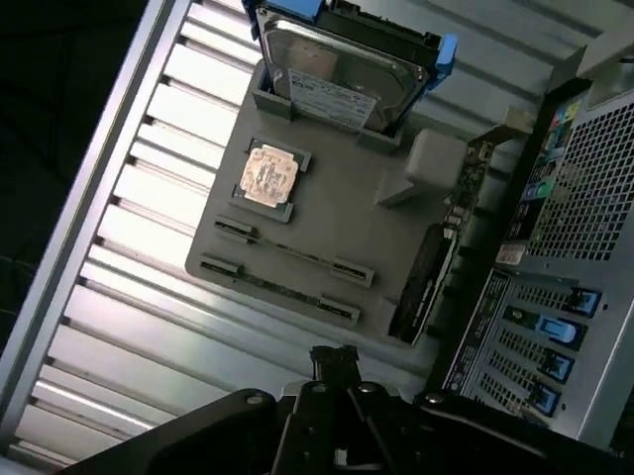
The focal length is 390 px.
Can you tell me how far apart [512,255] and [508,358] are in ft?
0.273

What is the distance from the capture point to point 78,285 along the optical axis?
0.352m

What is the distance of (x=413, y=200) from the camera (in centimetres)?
35.0

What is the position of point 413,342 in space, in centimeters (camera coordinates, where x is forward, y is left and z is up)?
(28.6, -7.2, -7.4)

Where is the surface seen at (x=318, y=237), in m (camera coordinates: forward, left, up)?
(0.347, -0.002, 0.004)

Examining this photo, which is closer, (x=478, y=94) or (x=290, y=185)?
(x=290, y=185)

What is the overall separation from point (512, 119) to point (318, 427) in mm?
224

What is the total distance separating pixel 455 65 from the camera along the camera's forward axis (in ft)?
1.180

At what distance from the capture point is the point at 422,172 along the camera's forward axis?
21.5 cm

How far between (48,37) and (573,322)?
4.706 ft

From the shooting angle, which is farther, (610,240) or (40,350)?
(40,350)

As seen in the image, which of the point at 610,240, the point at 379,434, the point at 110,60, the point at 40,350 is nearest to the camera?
the point at 379,434

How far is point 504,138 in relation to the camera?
0.257m

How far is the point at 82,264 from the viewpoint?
354 millimetres

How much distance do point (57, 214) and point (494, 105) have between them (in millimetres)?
1198

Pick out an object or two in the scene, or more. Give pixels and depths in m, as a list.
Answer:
- case (584,179): 0.272 m
- drive (333,74): 0.240 m

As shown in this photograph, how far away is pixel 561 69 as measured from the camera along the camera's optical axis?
0.338m

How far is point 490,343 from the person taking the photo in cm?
33.2
